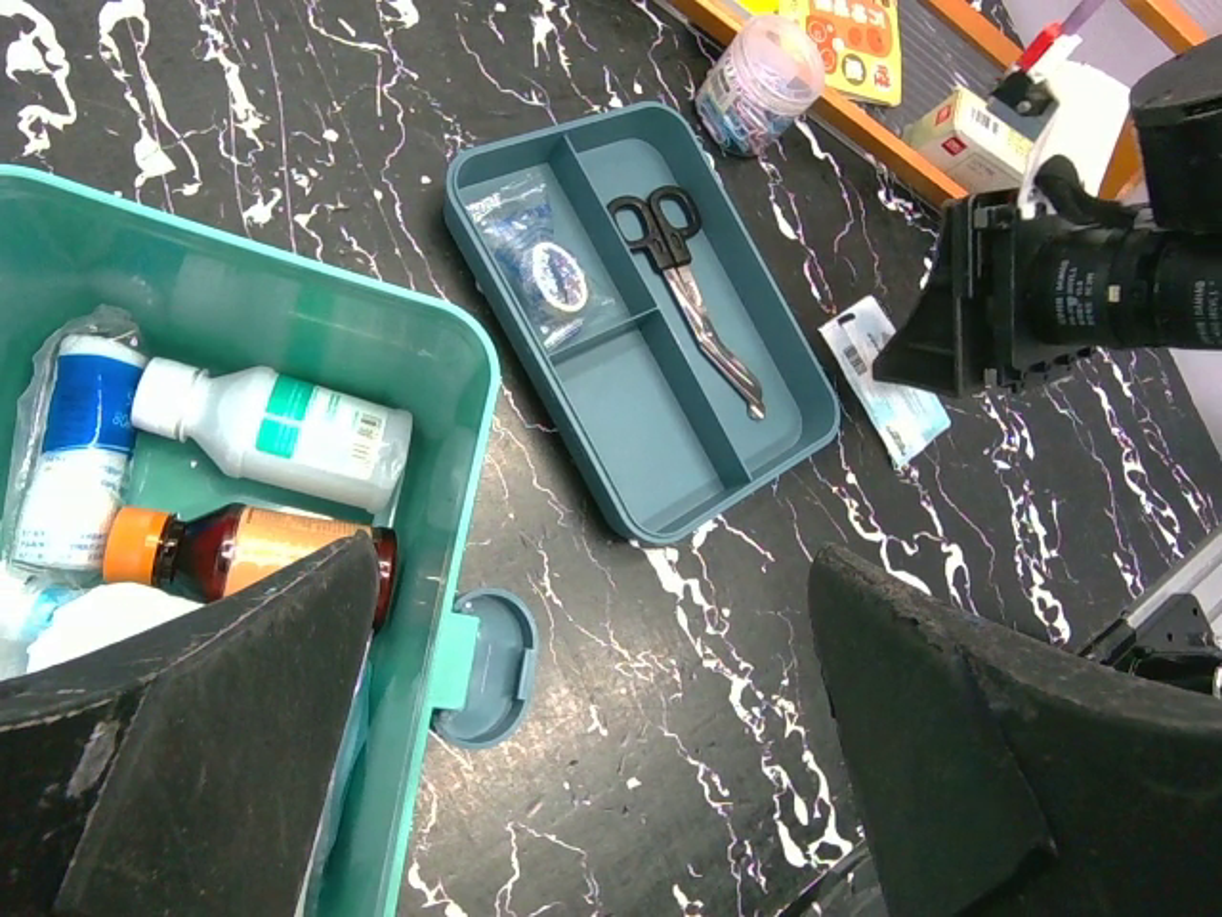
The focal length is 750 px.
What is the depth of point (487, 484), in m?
0.357
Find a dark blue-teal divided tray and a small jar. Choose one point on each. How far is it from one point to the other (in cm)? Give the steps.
Dark blue-teal divided tray: at (650, 409), depth ≈ 40.2 cm
Small jar: at (758, 86), depth ≈ 42.6 cm
Gap in the image plane ≈ 19.8 cm
Depth gap = 42.6 - 40.2 = 2.4 cm
Straight-line distance = √(gap in the image plane² + depth gap²) = √(19.8² + 2.4²) = 19.9 cm
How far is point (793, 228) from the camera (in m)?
0.476
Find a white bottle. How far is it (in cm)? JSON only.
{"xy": [270, 419], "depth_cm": 28.0}
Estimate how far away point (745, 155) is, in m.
0.470
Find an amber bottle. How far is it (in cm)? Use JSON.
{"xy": [231, 545], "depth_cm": 26.5}
